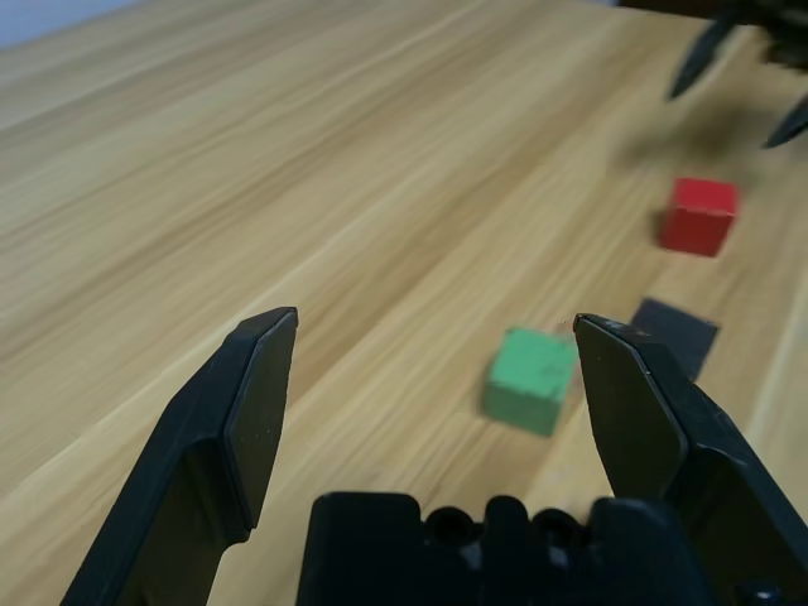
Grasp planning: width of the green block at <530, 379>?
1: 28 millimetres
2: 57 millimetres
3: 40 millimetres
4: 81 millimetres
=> 3
